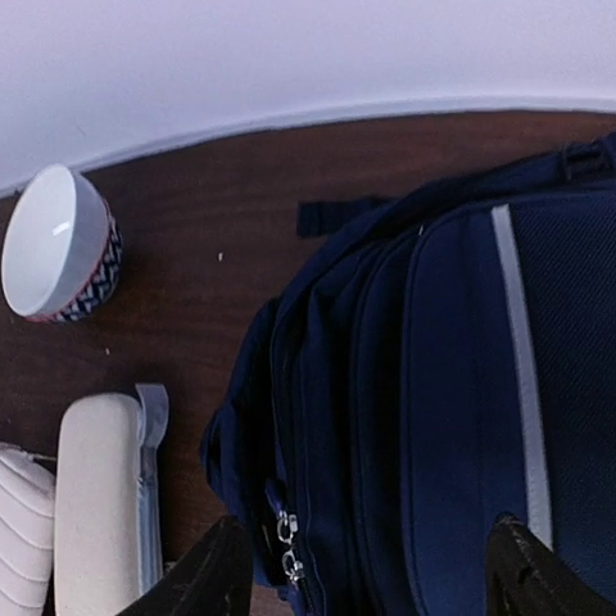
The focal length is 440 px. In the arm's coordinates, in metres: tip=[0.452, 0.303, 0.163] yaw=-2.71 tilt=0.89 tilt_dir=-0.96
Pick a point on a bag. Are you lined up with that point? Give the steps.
Bag: pixel (520, 385)
Spot straight below the gripper: (409, 522)
Offset right in the picture: about 0.052 m
Offset up in the picture: about 0.055 m
Picture right, in the arm's axes = (cos(yaw), sin(yaw)) = (cos(-2.71), sin(-2.71)) = (-0.908, -0.418)
Picture up, in the arm's axes = (-sin(yaw), cos(yaw)) = (0.418, -0.908)
Move = offset right * picture right + offset up * picture up = 0.052 * (-0.908, -0.418) + 0.055 * (0.418, -0.908) = (-0.024, -0.072) m
Goal = tip + move = (0.452, 0.303) + (-0.024, -0.072) = (0.428, 0.231) m
Length of the move = sqrt((-0.024)^2 + (-0.072)^2) = 0.076 m
Lined up (within 0.02 m)? 0.076 >= 0.02, so no
